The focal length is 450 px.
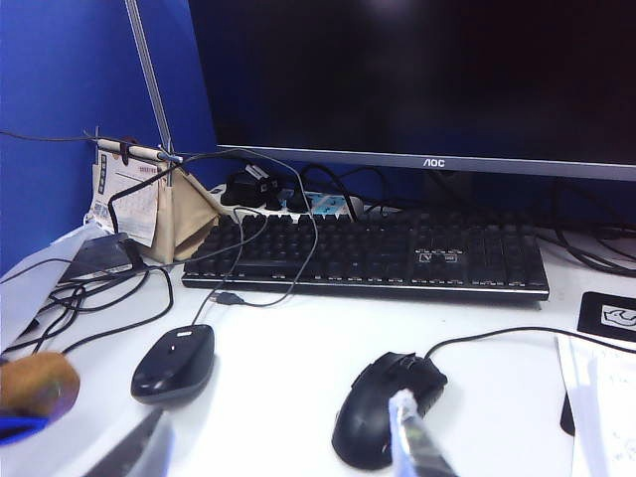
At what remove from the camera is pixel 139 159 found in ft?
2.05

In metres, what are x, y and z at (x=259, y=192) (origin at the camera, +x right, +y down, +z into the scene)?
(-0.100, -0.070, 0.707)

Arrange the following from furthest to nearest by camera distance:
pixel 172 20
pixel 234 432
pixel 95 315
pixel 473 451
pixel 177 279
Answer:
pixel 172 20 > pixel 177 279 > pixel 95 315 > pixel 234 432 > pixel 473 451

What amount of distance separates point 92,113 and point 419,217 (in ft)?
1.65

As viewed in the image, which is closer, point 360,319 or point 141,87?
point 360,319

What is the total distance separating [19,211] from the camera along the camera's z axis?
613 mm

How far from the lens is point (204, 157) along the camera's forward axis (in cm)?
60.6

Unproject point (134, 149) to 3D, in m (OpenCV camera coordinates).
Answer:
(-0.261, -0.121, 0.627)

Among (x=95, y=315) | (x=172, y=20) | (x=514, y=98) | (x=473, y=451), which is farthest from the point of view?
(x=172, y=20)

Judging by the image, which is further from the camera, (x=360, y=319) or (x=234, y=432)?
(x=360, y=319)

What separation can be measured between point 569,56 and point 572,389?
0.977 feet

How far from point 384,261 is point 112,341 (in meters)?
0.32

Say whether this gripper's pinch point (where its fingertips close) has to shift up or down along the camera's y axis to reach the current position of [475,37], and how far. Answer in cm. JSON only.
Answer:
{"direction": "up", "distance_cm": 23.0}

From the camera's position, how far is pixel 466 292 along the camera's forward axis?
19.28 inches

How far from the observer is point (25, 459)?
37.8 cm

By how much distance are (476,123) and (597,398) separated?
0.28m

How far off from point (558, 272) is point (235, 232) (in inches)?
16.32

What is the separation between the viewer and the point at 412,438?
0.279 feet

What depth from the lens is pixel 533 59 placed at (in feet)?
1.41

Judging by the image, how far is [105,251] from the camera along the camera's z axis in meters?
0.61

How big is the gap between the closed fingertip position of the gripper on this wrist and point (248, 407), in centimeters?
33.6

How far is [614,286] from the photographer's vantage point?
513mm

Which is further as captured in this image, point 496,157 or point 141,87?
point 141,87

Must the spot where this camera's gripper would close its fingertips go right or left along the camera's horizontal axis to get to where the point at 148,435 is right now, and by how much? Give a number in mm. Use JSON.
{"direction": "left", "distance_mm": 23}

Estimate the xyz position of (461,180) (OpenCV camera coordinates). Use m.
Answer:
(0.180, -0.074, 0.592)

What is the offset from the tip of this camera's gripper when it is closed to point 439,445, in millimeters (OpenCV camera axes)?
(100, 127, 262)
